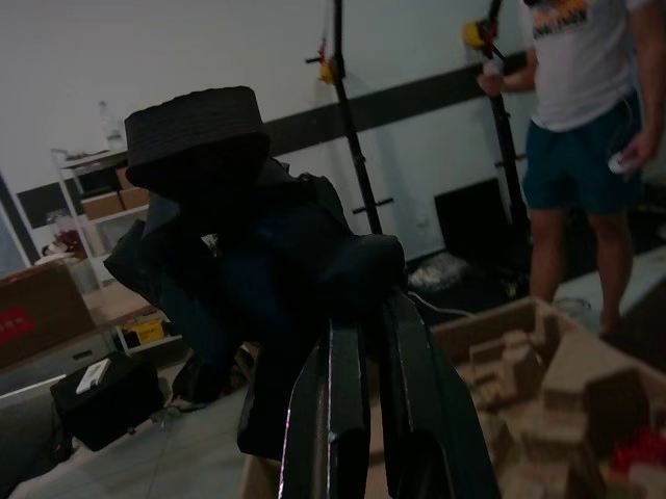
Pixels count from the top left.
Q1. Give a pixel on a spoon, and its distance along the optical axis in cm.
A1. not in this picture

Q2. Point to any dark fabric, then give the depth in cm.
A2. (239, 259), 11.6 centimeters

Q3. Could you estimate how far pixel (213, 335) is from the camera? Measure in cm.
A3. around 11.6 centimeters

